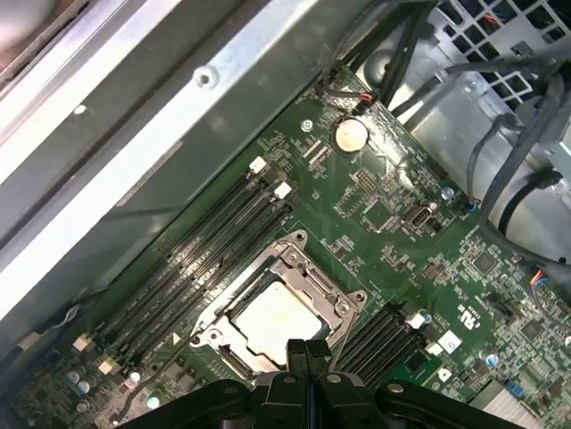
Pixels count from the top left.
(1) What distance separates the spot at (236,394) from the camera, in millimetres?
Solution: The camera is 102 millimetres from the spot at (236,394).
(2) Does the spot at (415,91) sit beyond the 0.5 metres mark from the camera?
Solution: no
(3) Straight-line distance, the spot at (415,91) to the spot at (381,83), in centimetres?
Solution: Roughly 2.7 centimetres in a straight line.
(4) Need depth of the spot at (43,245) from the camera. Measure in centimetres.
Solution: Roughly 7.3 centimetres.
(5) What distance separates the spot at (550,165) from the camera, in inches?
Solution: I'd say 9.6 inches.
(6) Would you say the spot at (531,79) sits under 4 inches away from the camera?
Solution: no
